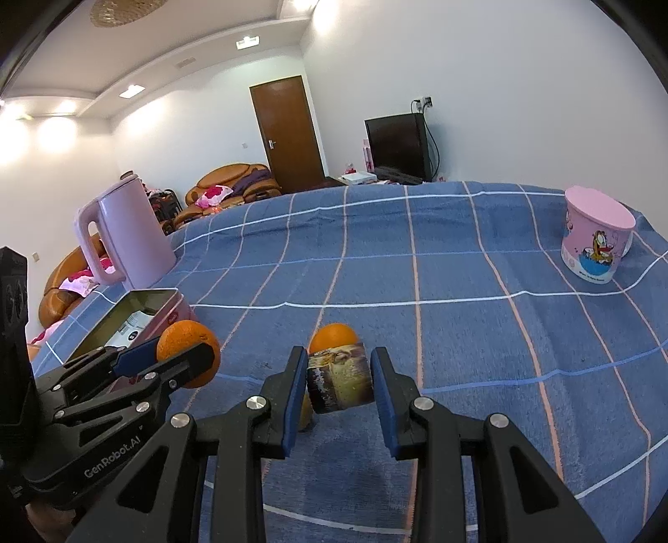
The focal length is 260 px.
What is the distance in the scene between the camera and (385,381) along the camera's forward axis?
8.8 centimetres

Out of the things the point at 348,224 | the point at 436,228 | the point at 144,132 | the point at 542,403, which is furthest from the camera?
the point at 144,132

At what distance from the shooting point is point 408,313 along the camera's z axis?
21.7cm

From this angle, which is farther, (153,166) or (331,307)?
(153,166)

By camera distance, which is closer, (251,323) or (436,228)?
(251,323)

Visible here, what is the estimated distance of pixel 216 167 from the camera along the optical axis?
3.514 metres

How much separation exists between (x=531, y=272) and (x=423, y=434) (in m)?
0.250

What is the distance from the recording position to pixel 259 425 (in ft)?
0.222

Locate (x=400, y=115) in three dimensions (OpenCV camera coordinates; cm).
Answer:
(40.0, -108.9, 132.2)

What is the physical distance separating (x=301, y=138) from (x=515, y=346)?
4456 millimetres

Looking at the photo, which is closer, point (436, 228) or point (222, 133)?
point (436, 228)

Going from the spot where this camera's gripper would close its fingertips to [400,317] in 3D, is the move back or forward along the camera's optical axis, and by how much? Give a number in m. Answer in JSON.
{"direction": "forward", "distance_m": 0.086}

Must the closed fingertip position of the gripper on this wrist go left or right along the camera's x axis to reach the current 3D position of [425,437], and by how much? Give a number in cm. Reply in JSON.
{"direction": "right", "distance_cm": 2.4}

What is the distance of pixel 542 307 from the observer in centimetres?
17.6

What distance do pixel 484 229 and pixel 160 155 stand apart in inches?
182.80

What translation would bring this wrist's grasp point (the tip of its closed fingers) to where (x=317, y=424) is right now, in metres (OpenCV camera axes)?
(-0.013, 0.052, 0.020)

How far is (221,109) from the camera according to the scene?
3.073m

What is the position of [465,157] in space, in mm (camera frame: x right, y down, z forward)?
(711, -722, 1159)

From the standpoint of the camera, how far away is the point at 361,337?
0.207 m

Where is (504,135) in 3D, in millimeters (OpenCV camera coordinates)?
(766, -693, 831)

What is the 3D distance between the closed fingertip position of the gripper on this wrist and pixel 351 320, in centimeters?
9.7

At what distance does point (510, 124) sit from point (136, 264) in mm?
1385

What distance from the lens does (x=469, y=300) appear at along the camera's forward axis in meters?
0.211

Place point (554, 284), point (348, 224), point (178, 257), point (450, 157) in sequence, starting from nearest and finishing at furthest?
1. point (554, 284)
2. point (348, 224)
3. point (178, 257)
4. point (450, 157)

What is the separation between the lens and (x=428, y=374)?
0.162 m

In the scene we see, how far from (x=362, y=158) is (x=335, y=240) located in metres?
2.631

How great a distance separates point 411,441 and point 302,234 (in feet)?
1.096
